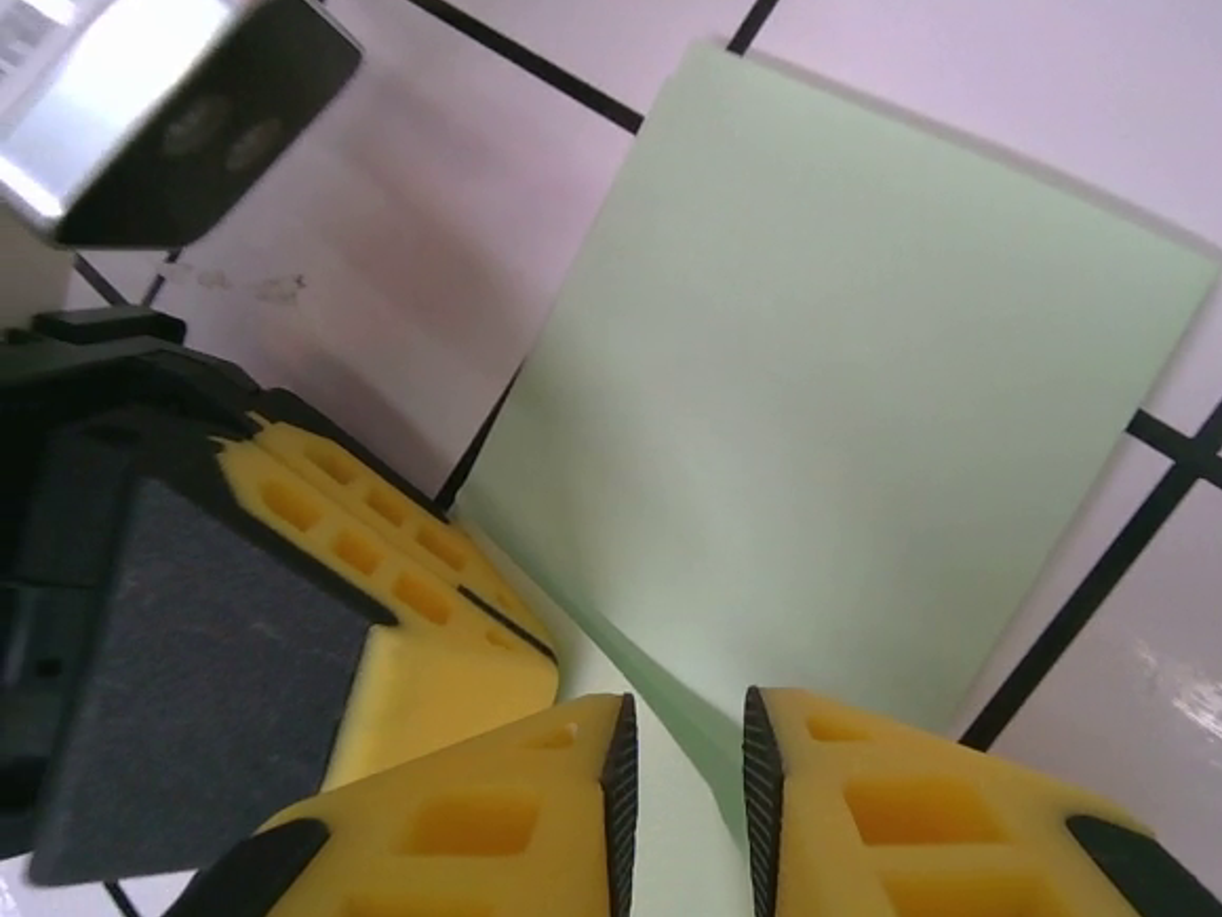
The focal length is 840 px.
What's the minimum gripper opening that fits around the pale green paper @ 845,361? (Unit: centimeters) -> My estimate is 9.5cm.
